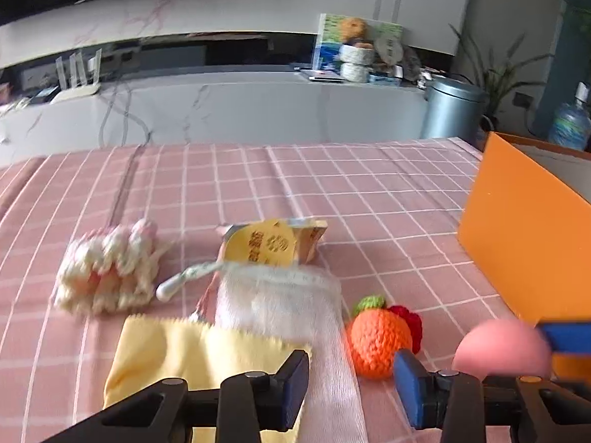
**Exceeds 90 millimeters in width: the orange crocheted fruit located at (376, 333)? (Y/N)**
N

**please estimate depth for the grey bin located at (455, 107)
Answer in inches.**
Seen from the camera, the grey bin located at (455, 107) lies at a depth of 54.6 inches.

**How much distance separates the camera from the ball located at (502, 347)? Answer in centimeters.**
The camera is separated from the ball located at (502, 347) by 16.1 centimeters.

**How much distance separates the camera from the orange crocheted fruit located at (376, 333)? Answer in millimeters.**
The camera is separated from the orange crocheted fruit located at (376, 333) by 208 millimeters.

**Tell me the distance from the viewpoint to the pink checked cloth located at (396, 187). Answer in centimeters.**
The camera is separated from the pink checked cloth located at (396, 187) by 44.1 centimeters.

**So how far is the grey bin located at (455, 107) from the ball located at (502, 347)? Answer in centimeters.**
The segment joining the grey bin located at (455, 107) and the ball located at (502, 347) has a length of 144.9 centimeters.

